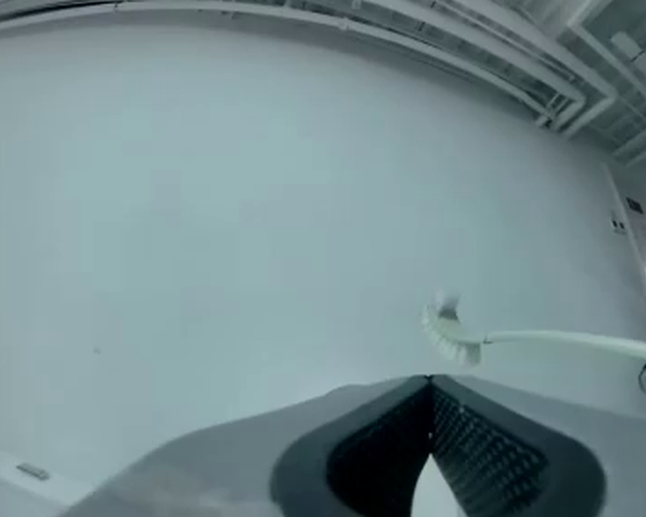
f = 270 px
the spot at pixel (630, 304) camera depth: 91.8 centimetres.
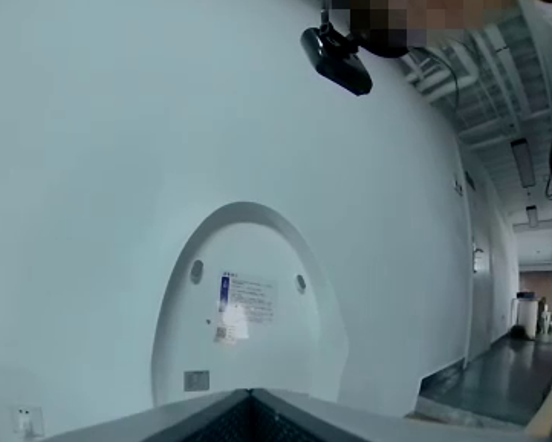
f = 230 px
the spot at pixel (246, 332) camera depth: 44.3 centimetres.
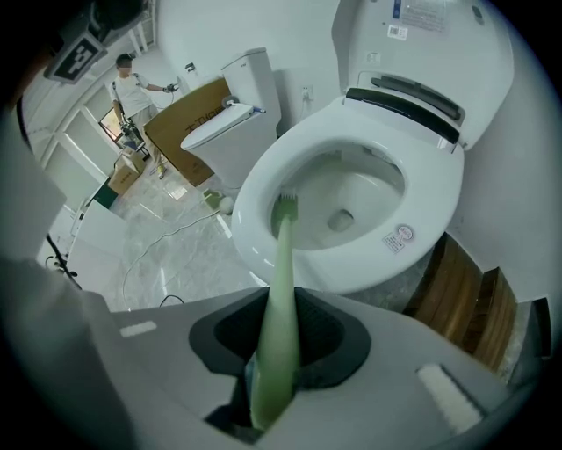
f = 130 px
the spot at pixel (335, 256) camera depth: 14.8 centimetres.
